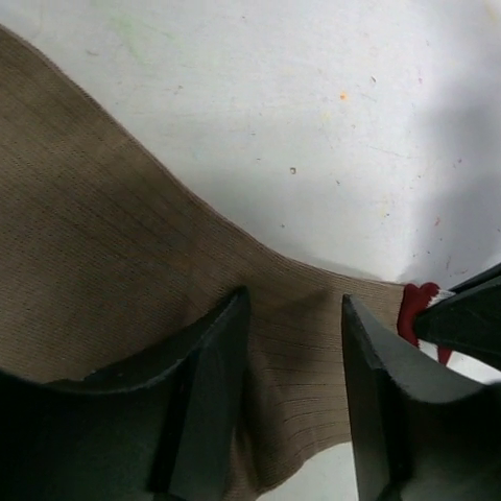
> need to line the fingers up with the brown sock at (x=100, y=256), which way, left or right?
Left
